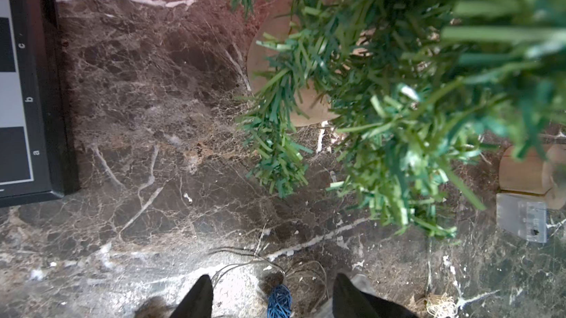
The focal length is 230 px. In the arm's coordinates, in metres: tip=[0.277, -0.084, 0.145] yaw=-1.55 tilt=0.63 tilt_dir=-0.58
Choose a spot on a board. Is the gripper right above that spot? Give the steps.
Board: pixel (11, 151)
Spot straight below the gripper: (218, 219)
Error right in the picture: about -0.131 m
Error up in the picture: about 0.056 m
Picture right, in the arm's axes = (cos(yaw), sin(yaw)) = (cos(-1.55), sin(-1.55)) = (0.021, -1.000)
Picture up, in the arm's axes = (-sin(yaw), cos(yaw)) = (1.000, 0.021)
Move = error right * picture right + error up * picture up = -0.131 * (0.021, -1.000) + 0.056 * (1.000, 0.021) = (0.053, 0.132) m
New position = tip + move = (0.277, -0.084) + (0.053, 0.132) = (0.330, 0.048) m
Length of the move = sqrt(0.053^2 + 0.132^2) = 0.142 m
Lined up (within 0.02 m)? 0.142 >= 0.02, so no
